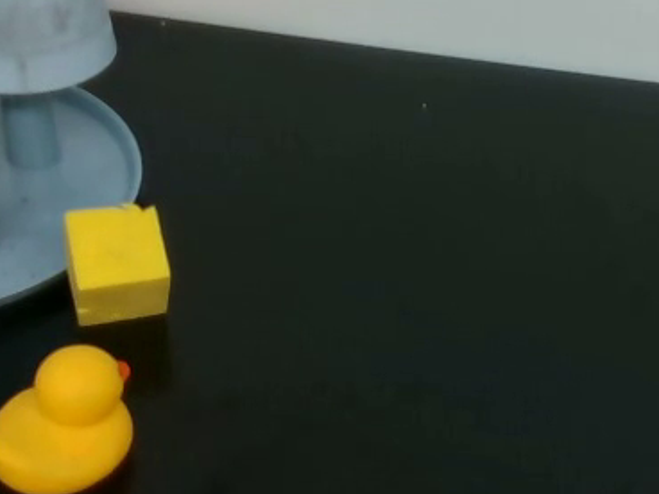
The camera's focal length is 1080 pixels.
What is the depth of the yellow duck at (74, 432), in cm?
32.9
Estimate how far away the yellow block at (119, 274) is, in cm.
38.3
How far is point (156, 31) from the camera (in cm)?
53.8
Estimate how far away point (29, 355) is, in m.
0.37
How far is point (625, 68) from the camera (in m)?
0.58
